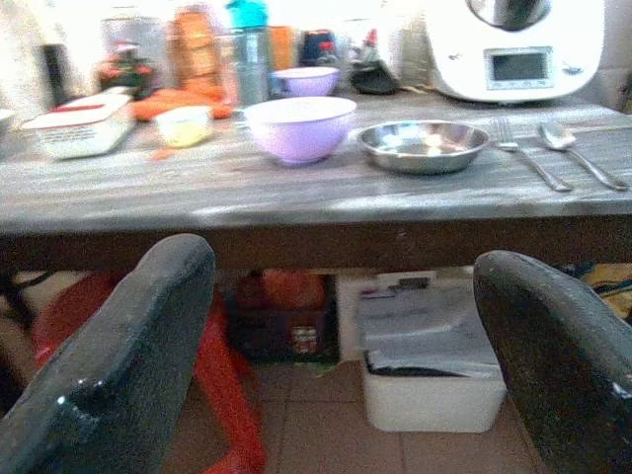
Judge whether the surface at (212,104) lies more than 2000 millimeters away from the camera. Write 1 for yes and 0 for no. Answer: 0
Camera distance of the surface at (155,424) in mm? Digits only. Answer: 69
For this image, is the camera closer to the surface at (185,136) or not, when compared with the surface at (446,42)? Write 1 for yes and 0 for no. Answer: 1
